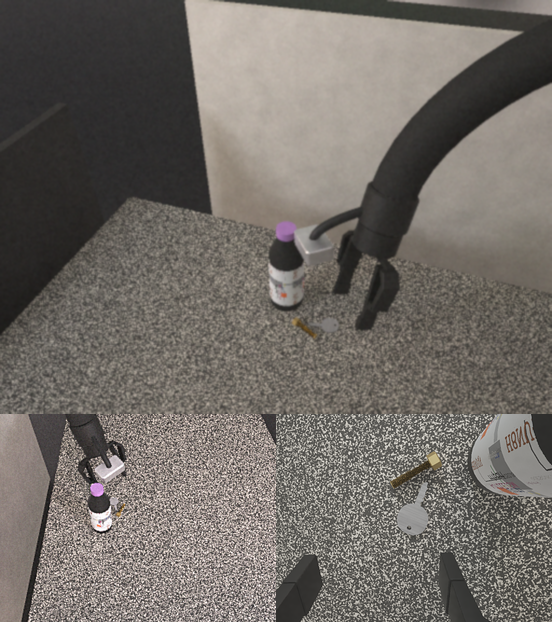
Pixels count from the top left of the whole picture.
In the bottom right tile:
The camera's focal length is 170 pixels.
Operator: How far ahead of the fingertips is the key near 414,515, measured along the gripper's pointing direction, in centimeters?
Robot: 5.0 cm
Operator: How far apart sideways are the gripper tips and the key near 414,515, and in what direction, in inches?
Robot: Right by 1.0 in
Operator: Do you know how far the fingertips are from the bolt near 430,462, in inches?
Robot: 3.5 in
